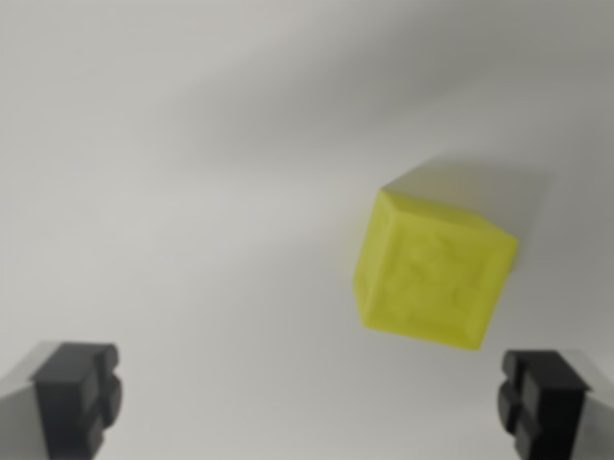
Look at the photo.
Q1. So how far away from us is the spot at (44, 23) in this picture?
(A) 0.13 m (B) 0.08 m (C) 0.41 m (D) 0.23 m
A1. D

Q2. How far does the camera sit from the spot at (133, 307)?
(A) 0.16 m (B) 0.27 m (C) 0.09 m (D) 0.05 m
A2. B

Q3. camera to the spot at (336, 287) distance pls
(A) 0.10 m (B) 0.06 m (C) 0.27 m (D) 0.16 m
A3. C

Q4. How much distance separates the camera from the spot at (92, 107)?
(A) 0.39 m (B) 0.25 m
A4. B

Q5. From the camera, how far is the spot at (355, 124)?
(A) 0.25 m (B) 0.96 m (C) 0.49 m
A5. A

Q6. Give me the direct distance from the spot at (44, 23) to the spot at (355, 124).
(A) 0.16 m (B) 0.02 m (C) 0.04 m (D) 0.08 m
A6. A

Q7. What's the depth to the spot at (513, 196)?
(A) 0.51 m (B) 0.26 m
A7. B

